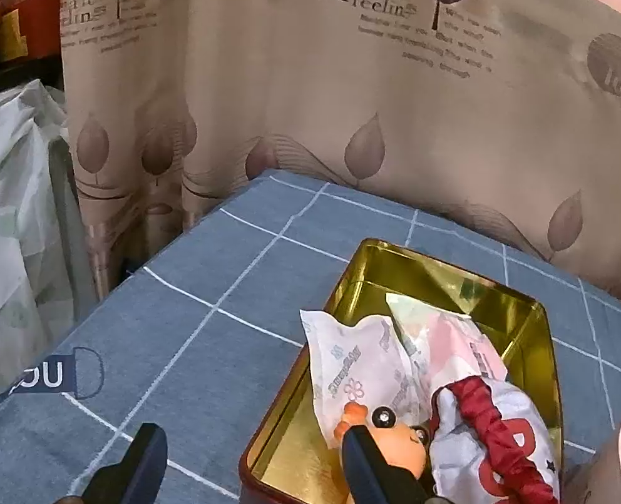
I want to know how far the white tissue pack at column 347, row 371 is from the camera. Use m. 0.224m
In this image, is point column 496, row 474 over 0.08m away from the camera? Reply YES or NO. YES
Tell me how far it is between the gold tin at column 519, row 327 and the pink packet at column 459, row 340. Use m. 0.104m
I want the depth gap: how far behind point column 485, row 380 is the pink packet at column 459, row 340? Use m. 0.038m
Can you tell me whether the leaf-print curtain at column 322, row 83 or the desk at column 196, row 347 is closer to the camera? The desk
